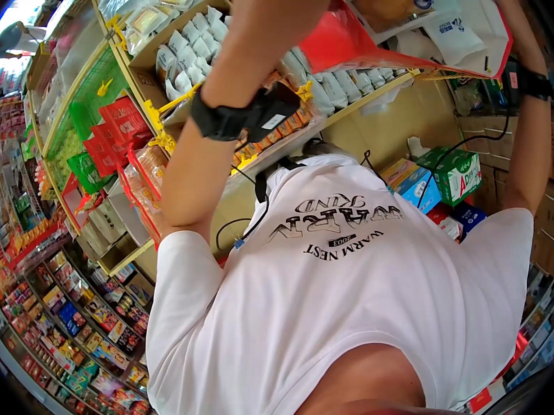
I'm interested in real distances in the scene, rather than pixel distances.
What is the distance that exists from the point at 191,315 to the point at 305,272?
126 mm

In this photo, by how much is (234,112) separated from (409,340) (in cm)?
23.9

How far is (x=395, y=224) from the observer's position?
23.4cm

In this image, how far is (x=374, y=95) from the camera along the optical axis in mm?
536

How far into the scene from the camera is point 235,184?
57.8 cm

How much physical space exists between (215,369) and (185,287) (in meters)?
0.094

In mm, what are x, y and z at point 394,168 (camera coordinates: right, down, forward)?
(793, -255, 1264)

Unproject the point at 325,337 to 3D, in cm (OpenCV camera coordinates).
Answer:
(4.0, 10.8, 14.9)

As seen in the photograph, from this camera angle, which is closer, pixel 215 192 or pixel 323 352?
pixel 323 352

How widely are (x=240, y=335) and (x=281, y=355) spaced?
0.134ft

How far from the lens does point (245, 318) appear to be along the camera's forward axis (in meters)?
0.175

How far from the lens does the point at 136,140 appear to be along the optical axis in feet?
2.046

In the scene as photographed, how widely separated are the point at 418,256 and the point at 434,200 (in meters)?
1.143

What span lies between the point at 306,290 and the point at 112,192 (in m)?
0.885

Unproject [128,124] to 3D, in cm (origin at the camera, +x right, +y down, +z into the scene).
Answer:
(-53.5, -29.1, 58.2)

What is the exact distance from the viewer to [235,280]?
0.718 feet

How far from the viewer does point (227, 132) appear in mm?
172

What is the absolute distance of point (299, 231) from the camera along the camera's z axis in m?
0.267

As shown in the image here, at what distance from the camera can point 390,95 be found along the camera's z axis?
648 millimetres
